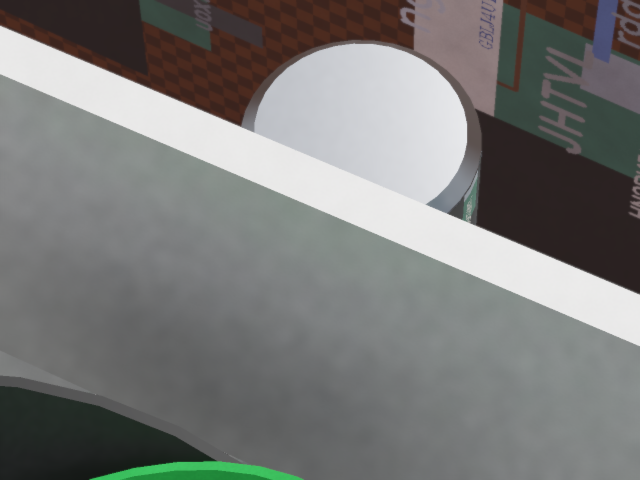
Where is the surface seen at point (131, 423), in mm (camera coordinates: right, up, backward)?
(-46, -45, -648)

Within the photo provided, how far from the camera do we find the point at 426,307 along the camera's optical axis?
2.175ft

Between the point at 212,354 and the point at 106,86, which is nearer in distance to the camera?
the point at 106,86

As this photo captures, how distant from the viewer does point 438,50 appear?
130.9cm

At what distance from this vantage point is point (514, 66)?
128.6 cm

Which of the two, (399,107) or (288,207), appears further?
(399,107)

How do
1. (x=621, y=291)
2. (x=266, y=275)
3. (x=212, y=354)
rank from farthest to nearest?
(x=212, y=354) > (x=266, y=275) > (x=621, y=291)

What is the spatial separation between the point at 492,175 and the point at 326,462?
24.51 inches

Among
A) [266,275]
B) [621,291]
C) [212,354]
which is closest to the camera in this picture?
[621,291]

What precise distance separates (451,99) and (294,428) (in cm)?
11.0

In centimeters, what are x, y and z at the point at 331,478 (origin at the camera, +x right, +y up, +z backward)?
(0.3, -7.0, -77.8)

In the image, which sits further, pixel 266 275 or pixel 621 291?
pixel 266 275

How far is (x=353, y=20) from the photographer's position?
132.6cm

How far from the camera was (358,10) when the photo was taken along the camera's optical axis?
1.32 metres

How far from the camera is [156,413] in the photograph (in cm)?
80.1

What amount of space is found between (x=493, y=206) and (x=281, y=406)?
0.66 m

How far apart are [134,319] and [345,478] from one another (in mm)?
79

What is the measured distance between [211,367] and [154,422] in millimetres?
107

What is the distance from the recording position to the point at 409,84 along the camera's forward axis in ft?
2.38

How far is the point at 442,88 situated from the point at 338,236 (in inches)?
3.35

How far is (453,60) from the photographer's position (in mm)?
1309

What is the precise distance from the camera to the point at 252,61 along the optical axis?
4.623 feet

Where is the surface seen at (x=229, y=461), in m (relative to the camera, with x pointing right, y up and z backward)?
(-0.022, -0.054, -0.644)
